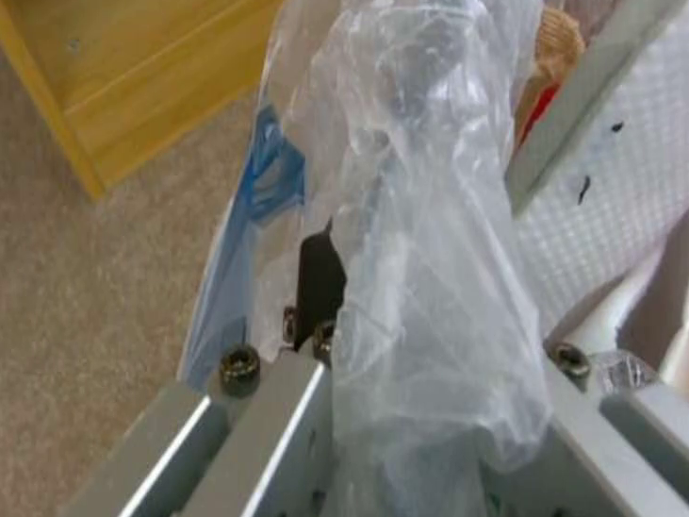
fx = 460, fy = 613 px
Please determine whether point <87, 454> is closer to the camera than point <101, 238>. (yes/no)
yes
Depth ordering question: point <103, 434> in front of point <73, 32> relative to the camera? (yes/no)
yes
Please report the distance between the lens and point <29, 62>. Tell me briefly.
0.370m from the camera.
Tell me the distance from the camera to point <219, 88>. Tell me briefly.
Around 0.511m.
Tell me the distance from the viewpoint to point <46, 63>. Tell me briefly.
Roughly 0.440m from the viewpoint.
